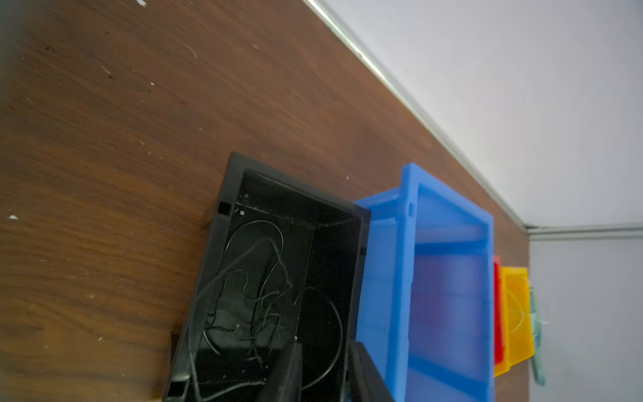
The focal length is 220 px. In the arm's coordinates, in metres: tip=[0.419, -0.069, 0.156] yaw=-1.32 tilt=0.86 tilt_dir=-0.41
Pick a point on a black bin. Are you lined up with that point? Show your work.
Black bin: pixel (280, 282)
Going straight down, the gripper lands at: (235, 301)
Error right in the image ≈ 0.042 m
Error up in the image ≈ 0.013 m
Image right, in the arm's axes = (cos(yaw), sin(yaw)) = (cos(-1.32), sin(-1.32)) = (0.248, -0.969)
Image up, in the arm's axes = (-sin(yaw), cos(yaw)) = (0.969, 0.248)
Move = error right · image right + error up · image up = 0.042 · (0.248, -0.969) + 0.013 · (0.969, 0.248) = (0.023, -0.037) m
Target = tip + move = (0.419, -0.069) + (0.023, -0.037) = (0.442, -0.106) m
Length of the move = √(0.023² + (-0.037)²) = 0.044 m
Lined up (within 0.02 m)? 0.044 ≥ 0.02, so no
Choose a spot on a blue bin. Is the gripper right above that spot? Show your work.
Blue bin: pixel (425, 321)
Going straight down, the gripper lands at: (235, 301)
Error right in the image ≈ 0.219 m
Error up in the image ≈ -0.037 m
Image right, in the arm's axes = (cos(yaw), sin(yaw)) = (cos(-1.32), sin(-1.32)) = (0.248, -0.969)
Image up, in the arm's axes = (-sin(yaw), cos(yaw)) = (0.969, 0.248)
Move = error right · image right + error up · image up = 0.219 · (0.248, -0.969) + (-0.037) · (0.969, 0.248) = (0.018, -0.221) m
Target = tip + move = (0.419, -0.069) + (0.018, -0.221) = (0.437, -0.290) m
Length of the move = √(0.018² + (-0.221)²) = 0.222 m
Lined up (within 0.02 m)? 0.222 ≥ 0.02, so no
